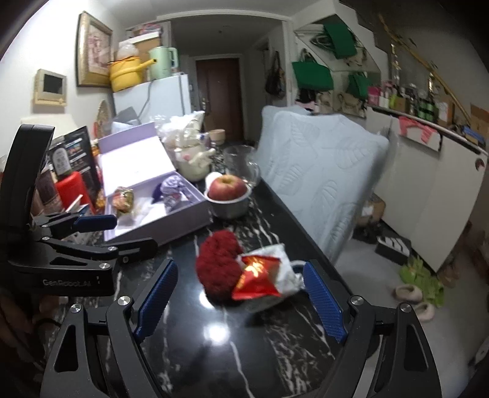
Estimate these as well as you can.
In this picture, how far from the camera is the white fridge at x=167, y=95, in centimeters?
About 96.2 cm.
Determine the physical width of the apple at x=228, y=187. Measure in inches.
About 3.0 in.
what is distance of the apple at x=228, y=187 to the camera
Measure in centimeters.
About 36.2 cm.
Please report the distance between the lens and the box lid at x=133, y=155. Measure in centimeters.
About 52.7 cm.
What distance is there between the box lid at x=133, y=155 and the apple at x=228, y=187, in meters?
About 0.390 m.
